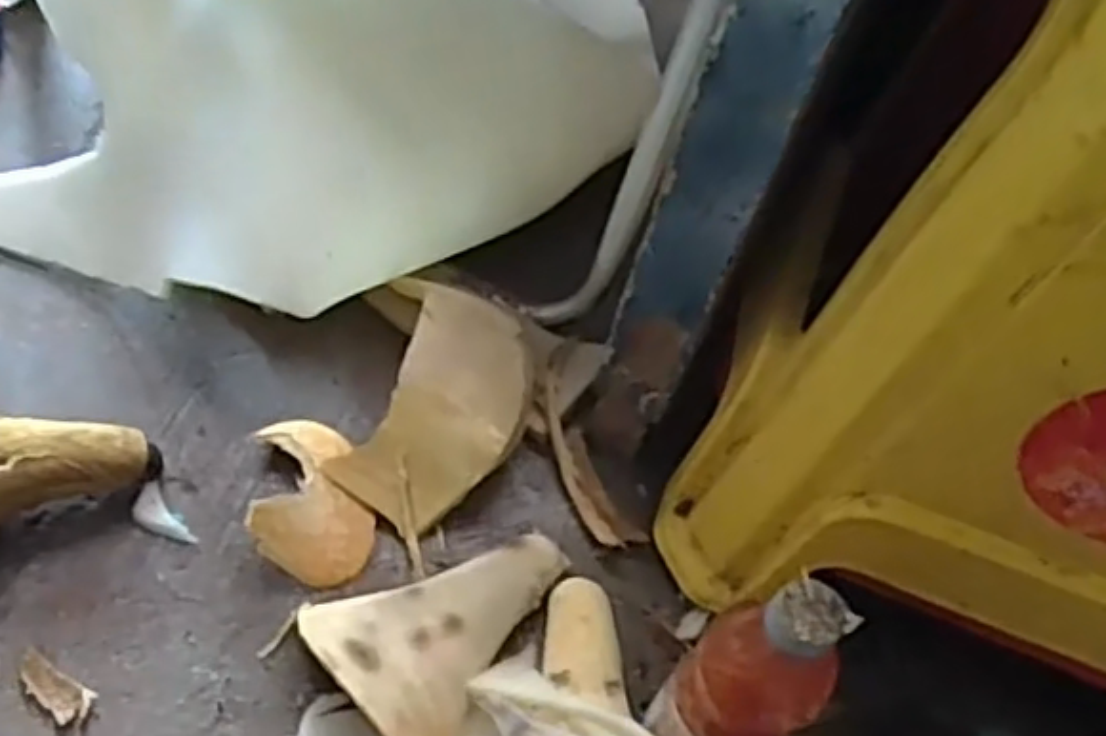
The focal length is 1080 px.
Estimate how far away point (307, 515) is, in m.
0.71
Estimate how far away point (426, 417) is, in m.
0.72
